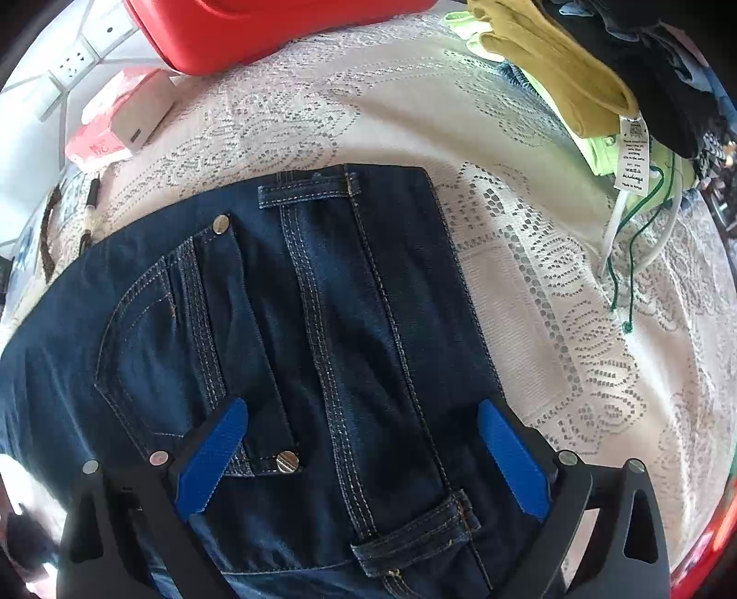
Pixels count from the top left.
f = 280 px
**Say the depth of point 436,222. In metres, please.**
0.111

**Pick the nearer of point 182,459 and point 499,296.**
point 182,459

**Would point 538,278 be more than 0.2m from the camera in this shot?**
no

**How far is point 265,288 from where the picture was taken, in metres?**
0.110

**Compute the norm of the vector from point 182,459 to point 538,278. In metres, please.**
0.153

